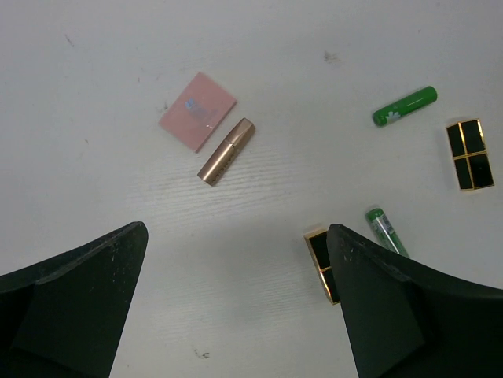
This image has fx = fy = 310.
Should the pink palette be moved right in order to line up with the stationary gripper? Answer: Yes.
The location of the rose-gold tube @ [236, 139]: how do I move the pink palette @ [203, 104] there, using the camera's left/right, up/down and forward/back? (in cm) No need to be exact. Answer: 4 cm right, then 4 cm down, then 1 cm back.
